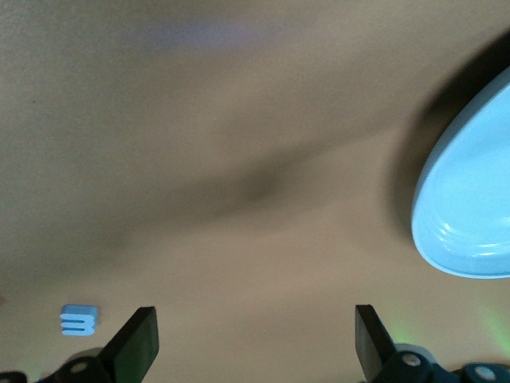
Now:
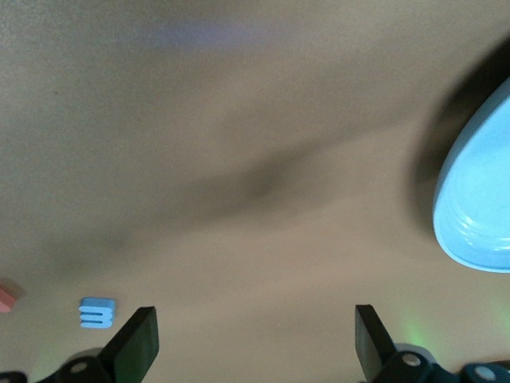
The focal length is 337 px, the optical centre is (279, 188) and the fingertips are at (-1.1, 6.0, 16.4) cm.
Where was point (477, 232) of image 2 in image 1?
[456, 238]
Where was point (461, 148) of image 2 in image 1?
[437, 158]
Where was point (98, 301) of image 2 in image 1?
[79, 308]
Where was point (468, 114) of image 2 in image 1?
[445, 124]
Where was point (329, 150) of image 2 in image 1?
[320, 155]
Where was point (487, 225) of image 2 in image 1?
[465, 232]
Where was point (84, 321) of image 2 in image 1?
[65, 329]
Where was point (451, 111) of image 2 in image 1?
[428, 122]
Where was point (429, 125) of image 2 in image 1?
[408, 135]
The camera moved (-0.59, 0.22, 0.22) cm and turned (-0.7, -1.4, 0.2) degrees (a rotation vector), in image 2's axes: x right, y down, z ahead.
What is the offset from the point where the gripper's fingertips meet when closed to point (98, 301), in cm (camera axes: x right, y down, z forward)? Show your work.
Match in image 1: (79, 308)
Lens distortion: small
With the camera's turn undone = (79, 308) rotated by (0.7, 1.4, -0.2) degrees = (91, 302)
Parallax in x = 91 − 98 = -7 px, too small to triangulate
Depth ≈ 26.2 cm
Right of the camera ≈ -14.3 cm
Down from the camera ≈ 8.9 cm
From the fingertips = (right, down, depth) − fingertips = (-14.3, 8.9, 26.2) − (-1.1, 6.0, 16.4) = (-13.2, 2.9, 9.8) cm
Between the fingers? no
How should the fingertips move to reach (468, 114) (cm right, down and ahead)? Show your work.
Match in image 1: (445, 124)
Lens distortion: small, but the point shifts too little to triangulate reliably
Depth ≈ 17.5 cm
Right of the camera = (x − centre x) × depth ÷ focal length = (468 − 279) × 17.5 ÷ 337 = 9.8 cm
Down from the camera = (y − centre y) × depth ÷ focal length = (114 − 188) × 17.5 ÷ 337 = -3.8 cm
From the fingertips = (right, down, depth) − fingertips = (9.8, -3.8, 17.5) − (-1.1, 6.0, 16.4) = (10.9, -9.8, 1.1) cm
Between the fingers? no
